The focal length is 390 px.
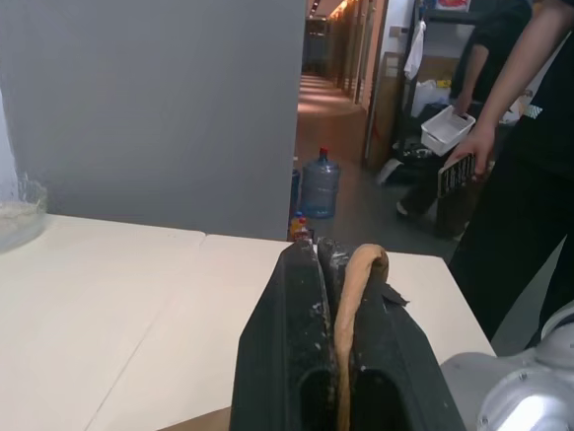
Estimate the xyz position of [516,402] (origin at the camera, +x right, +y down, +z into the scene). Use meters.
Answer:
(0.103, 0.085, 0.174)

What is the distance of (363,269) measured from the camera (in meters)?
0.075

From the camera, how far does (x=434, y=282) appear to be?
57.6cm

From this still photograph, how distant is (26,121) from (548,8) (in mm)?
1041

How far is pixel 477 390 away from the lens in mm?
183

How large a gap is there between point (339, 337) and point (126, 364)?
38.0 centimetres

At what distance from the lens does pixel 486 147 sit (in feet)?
2.821

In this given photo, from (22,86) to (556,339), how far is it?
81.7cm

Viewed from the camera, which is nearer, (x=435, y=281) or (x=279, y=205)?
(x=435, y=281)

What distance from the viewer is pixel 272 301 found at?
0.070 m

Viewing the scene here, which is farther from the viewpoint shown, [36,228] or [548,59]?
[548,59]

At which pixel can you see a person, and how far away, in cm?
[524,125], 84.1 cm

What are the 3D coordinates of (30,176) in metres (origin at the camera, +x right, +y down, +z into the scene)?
(-0.481, -0.074, 0.722)

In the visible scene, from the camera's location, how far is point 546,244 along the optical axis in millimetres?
838

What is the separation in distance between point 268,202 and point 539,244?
0.600m

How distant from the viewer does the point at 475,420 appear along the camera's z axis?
17.1cm

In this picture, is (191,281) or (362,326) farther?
(191,281)

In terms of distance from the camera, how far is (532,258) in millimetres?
850
